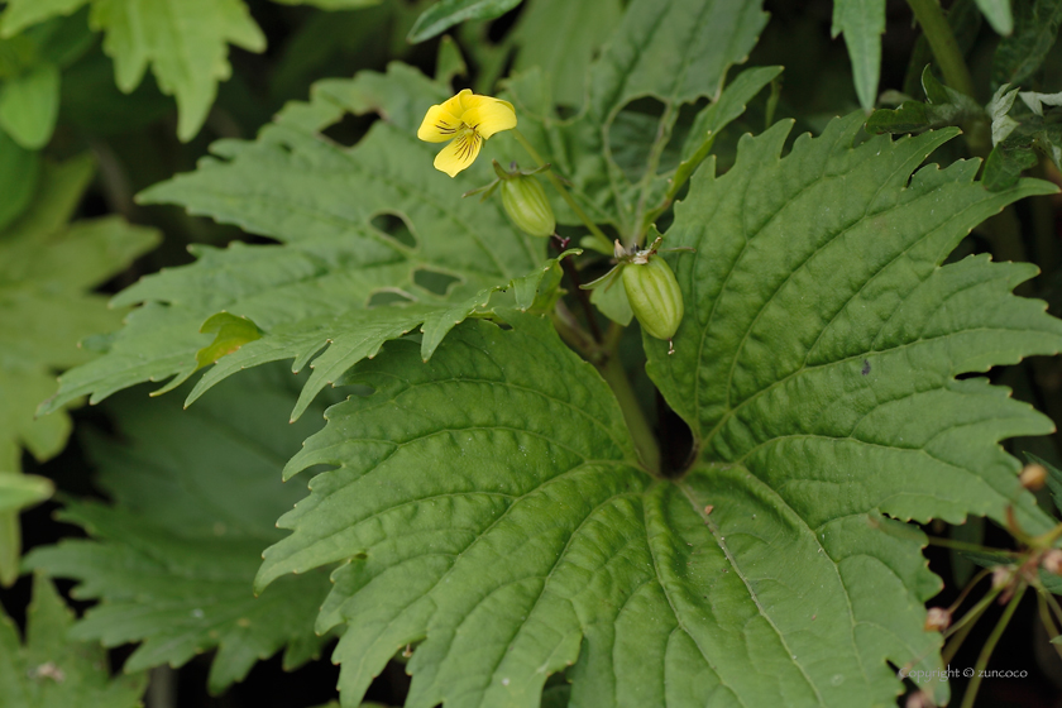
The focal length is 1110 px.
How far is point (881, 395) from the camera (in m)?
0.145
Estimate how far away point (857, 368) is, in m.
0.148
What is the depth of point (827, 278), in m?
0.152
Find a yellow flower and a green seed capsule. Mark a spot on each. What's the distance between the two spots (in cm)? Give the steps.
Yellow flower: at (464, 128), depth ≈ 15.9 cm
Green seed capsule: at (654, 296), depth ≈ 15.6 cm
Difference in the image plane ≈ 3.6 cm
Depth difference = 15.9 − 15.6 = 0.3 cm
Total distance = √(difference in the image plane² + depth difference²) = √(3.6² + 0.3²) = 3.6 cm
